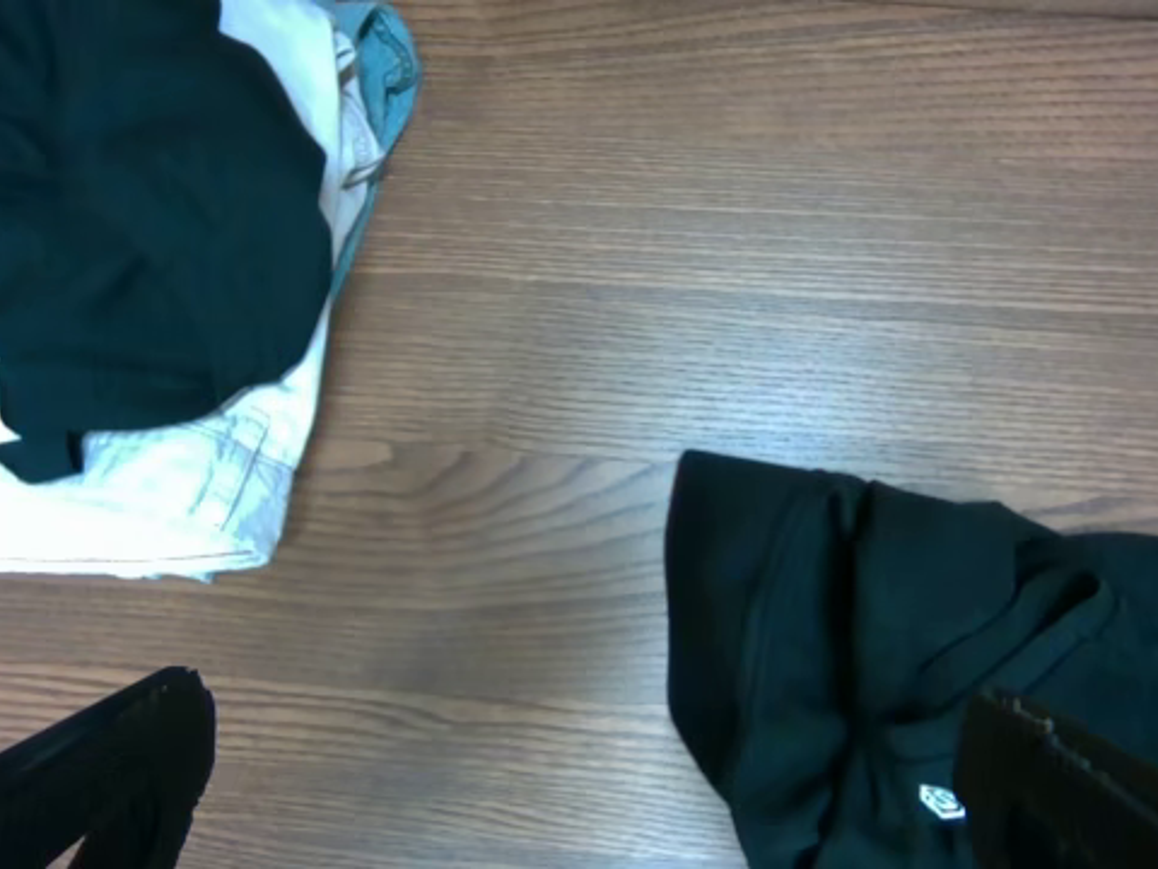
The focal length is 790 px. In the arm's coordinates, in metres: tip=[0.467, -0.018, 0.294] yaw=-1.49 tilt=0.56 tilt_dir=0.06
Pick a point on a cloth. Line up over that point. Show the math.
Cloth: at (170, 508)
Going straight down, the gripper lands at: (576, 564)
Offset right in the image ≈ -0.161 m
Offset up in the image ≈ 0.025 m
Image right, in the arm's axes = (cos(yaw), sin(yaw)) = (cos(-1.49), sin(-1.49)) = (0.081, -0.997)
Image up, in the arm's axes = (-sin(yaw), cos(yaw)) = (0.997, 0.081)
Move = offset right · image right + offset up · image up = -0.161 · (0.081, -0.997) + 0.025 · (0.997, 0.081) = (0.012, 0.163) m
New position = tip + move = (0.467, -0.018) + (0.012, 0.163) = (0.479, 0.145) m
Length of the move = √(0.012² + 0.163²) = 0.163 m
Lined up already (within 0.02 m)? 0.163 ≥ 0.02, so no
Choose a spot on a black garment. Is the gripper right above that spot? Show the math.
Black garment: at (872, 602)
Going straight down, the gripper lands at: (576, 564)
Offset right in the image ≈ 0.128 m
Offset up in the image ≈ -0.011 m
Image right, in the arm's axes = (cos(yaw), sin(yaw)) = (cos(-1.49), sin(-1.49)) = (0.081, -0.997)
Image up, in the arm's axes = (-sin(yaw), cos(yaw)) = (0.997, 0.081)
Move = offset right · image right + offset up · image up = 0.128 · (0.081, -0.997) + (-0.011) · (0.997, 0.081) = (-0.001, -0.129) m
New position = tip + move = (0.467, -0.018) + (-0.001, -0.129) = (0.466, -0.147) m
Length of the move = √((-0.001)² + (-0.129)²) = 0.129 m
Lined up (within 0.02 m)? 0.129 ≥ 0.02, so no
